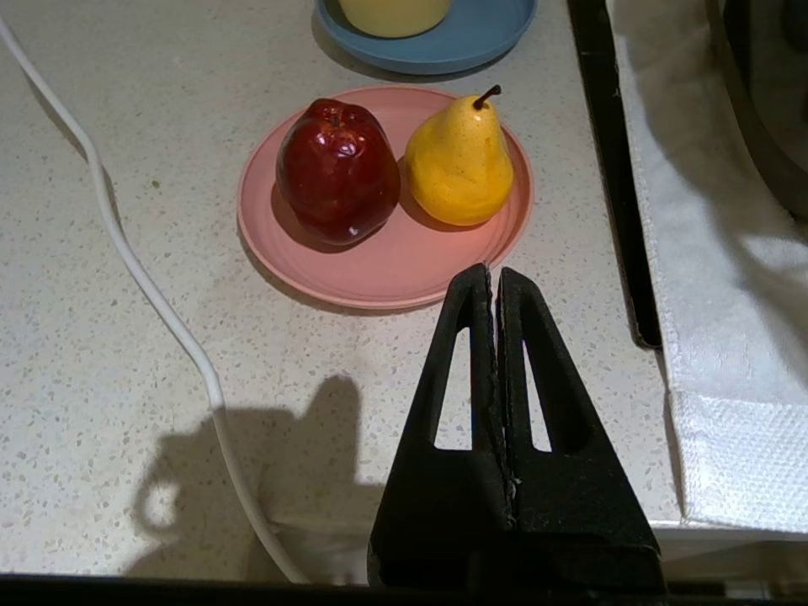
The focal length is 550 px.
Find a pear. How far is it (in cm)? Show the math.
Pixel: (459, 164)
Opposite edges: (407, 169), (509, 151)
Size in the image = sqrt((509 - 407)^2 + (169 - 151)^2) = 104 px
True size: about 6.3 cm
Depth = focal length * true size / size in the image = 550 * 6.3 / 104 = 33.3 cm
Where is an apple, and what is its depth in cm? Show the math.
Pixel: (335, 172)
Opposite edges: (300, 116), (377, 230)
Size in the image = sqrt((377 - 300)^2 + (230 - 116)^2) = 138 px
True size: about 7.9 cm
Depth = focal length * true size / size in the image = 550 * 7.9 / 138 = 31.5 cm
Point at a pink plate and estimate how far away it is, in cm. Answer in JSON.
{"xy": [331, 282], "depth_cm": 33.5}
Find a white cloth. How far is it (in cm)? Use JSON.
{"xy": [777, 353], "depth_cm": 31.3}
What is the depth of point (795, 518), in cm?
26.8
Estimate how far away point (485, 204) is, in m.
0.341
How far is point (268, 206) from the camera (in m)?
0.356
